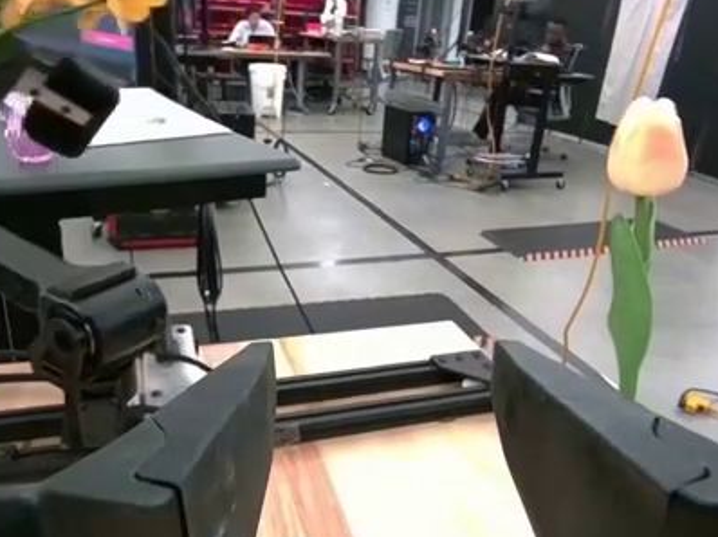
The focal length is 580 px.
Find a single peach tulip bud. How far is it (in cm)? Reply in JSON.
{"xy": [646, 145], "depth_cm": 25.5}
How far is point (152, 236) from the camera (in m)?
3.082
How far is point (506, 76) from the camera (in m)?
4.526
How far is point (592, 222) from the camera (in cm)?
401.6
